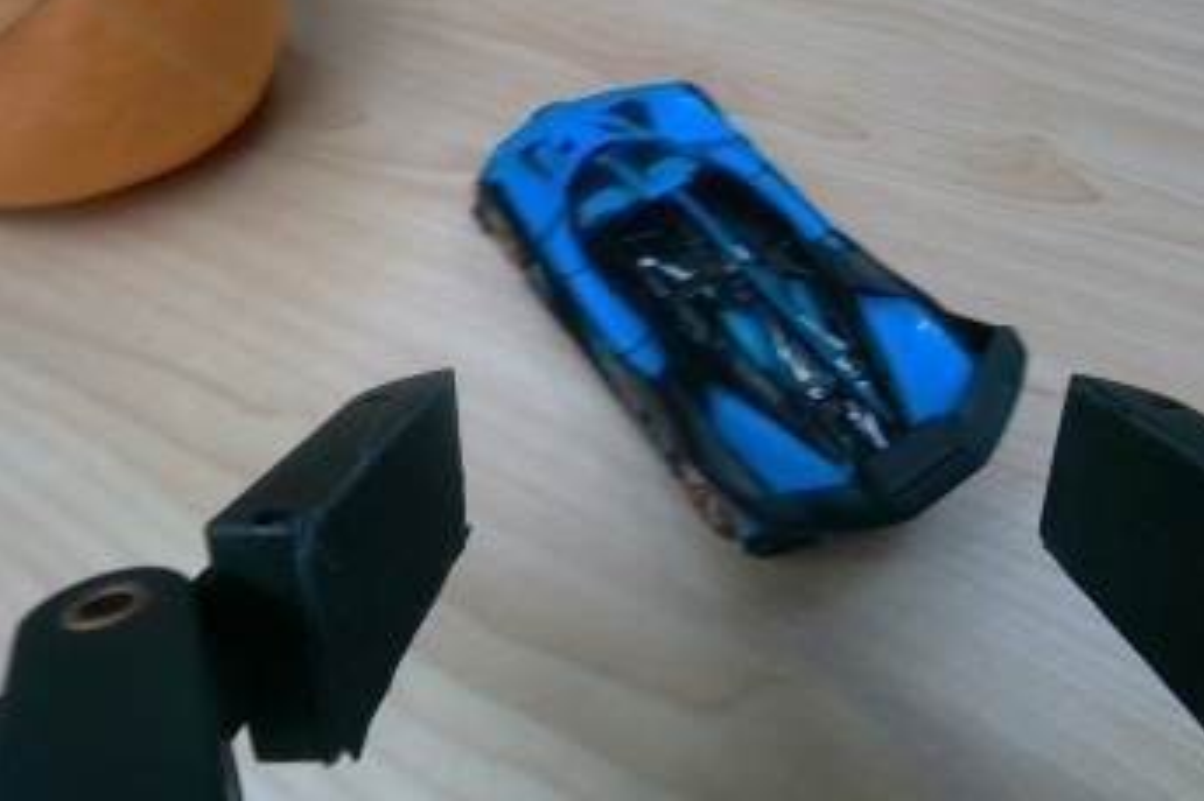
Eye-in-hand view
- If you number the objects in this photo along a horizontal line so that the orange plush toy gets a smaller number than the toy car, do you start counting from the right or left?
- left
- Moving the toy car only sideways to close the gap with the orange plush toy, does it go right or left?
- left
